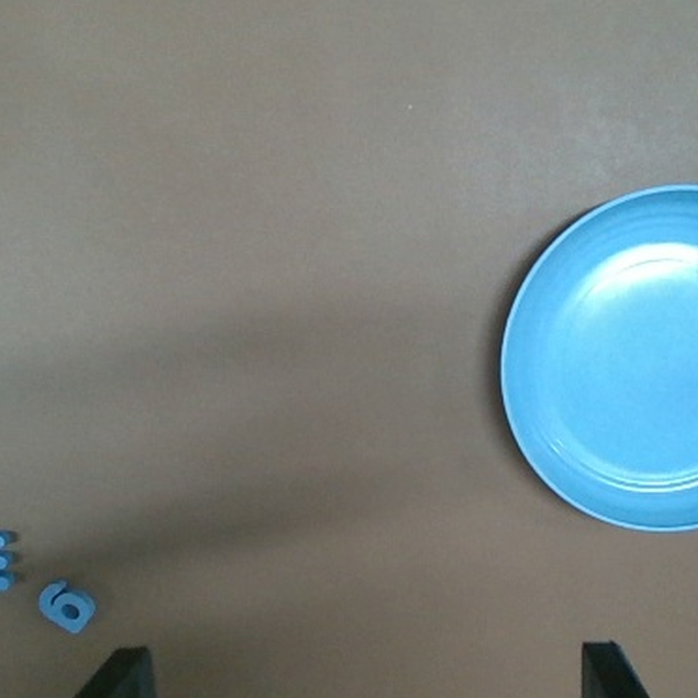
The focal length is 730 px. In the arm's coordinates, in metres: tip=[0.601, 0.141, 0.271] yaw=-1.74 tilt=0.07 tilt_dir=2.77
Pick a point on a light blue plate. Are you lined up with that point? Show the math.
Light blue plate: pixel (674, 358)
Where the gripper would land: (401, 406)
Offset right in the image ≈ 0.162 m
Offset up in the image ≈ 0.028 m
Image right, in the arm's axes = (cos(yaw), sin(yaw)) = (cos(-1.74), sin(-1.74)) = (-0.168, -0.986)
Image up, in the arm's axes = (-sin(yaw), cos(yaw)) = (0.986, -0.168)
Move = offset right * image right + offset up * image up = 0.162 * (-0.168, -0.986) + 0.028 * (0.986, -0.168) = (0.000, -0.164) m
Target = tip + move = (0.601, 0.141) + (0.000, -0.164) = (0.601, -0.023) m
Distance to move = sqrt(0.000^2 + (-0.164)^2) = 0.164 m
Lined up (within 0.02 m)? 0.164 >= 0.02, so no
